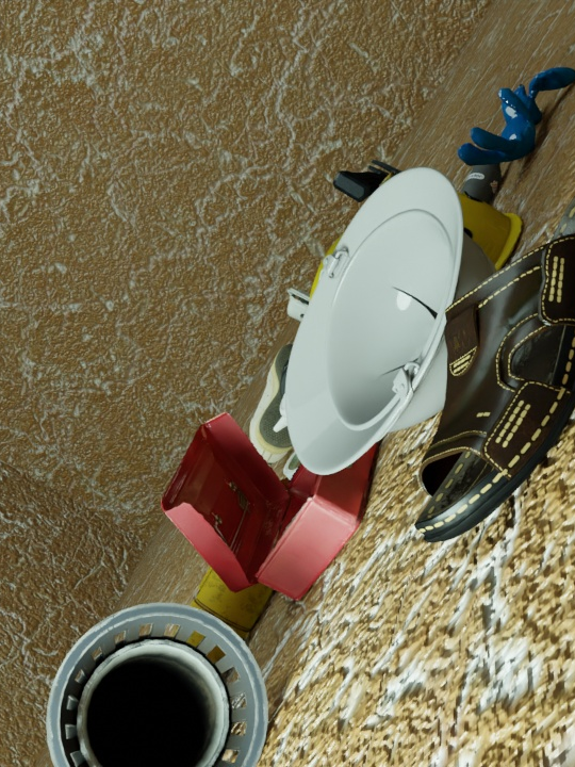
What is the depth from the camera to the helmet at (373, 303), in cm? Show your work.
Edge pixels: (439, 171), (326, 475)
Physical span across the line of sight ≈ 26.6 cm
Span in pixels = √((439 − 326)² + (475 − 171)²) = 324 px
Focal length ≈ 980 px
Depth = focal length × physical span ÷ span in pixels = 980 × 26.6 ÷ 324 = 80.5 cm
